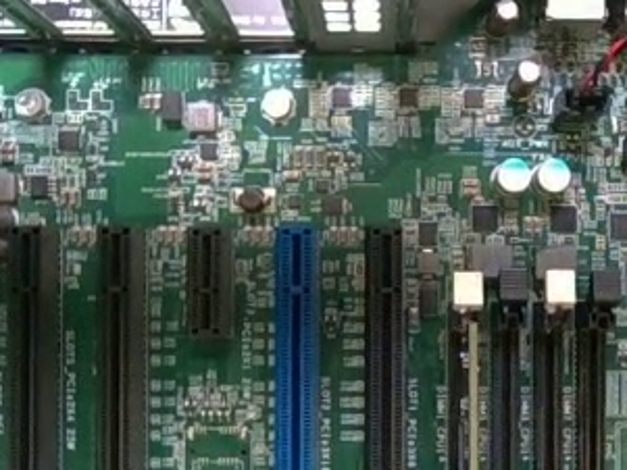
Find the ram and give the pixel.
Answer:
(473, 460)

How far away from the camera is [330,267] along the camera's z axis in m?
0.199

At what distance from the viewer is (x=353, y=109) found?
0.664ft

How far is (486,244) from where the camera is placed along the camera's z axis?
195mm

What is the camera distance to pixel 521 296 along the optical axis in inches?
6.94

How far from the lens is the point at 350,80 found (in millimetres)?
203

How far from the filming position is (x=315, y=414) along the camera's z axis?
195 millimetres

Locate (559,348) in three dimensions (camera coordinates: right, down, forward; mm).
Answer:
(59, 27, 190)

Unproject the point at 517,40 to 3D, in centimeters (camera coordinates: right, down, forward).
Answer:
(5.0, -4.7, 19.9)

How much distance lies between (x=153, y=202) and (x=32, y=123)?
0.114 ft

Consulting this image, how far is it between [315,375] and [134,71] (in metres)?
0.086

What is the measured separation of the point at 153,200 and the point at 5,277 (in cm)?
4.0

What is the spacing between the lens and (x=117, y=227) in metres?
0.199

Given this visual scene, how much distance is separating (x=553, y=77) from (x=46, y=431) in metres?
0.148

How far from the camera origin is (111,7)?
184 millimetres
